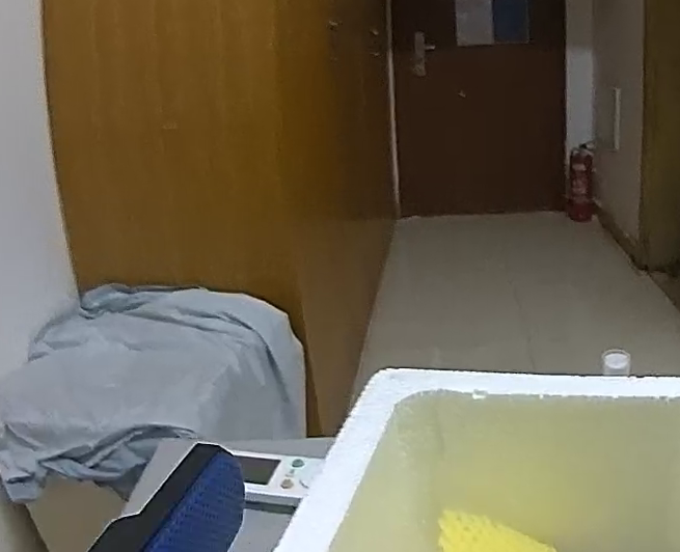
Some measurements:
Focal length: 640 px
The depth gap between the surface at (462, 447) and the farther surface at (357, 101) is 2.11 m.
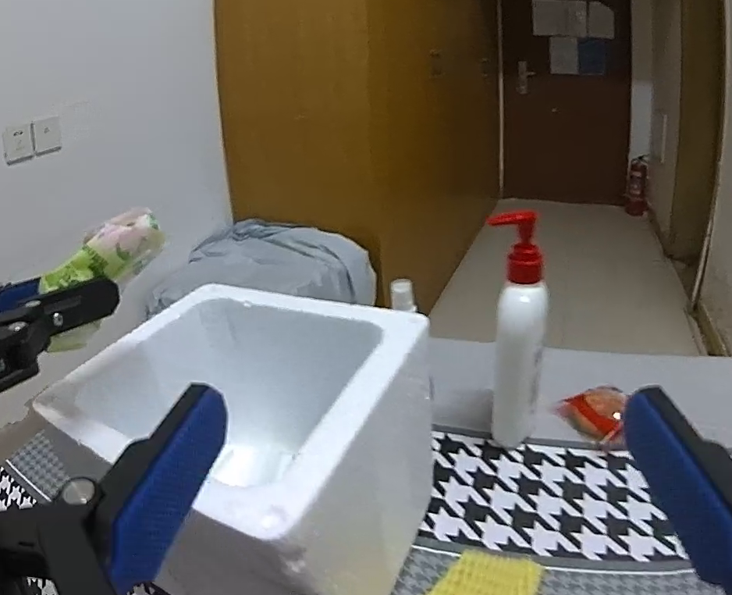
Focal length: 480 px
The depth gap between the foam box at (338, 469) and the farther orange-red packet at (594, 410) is 0.20 m.
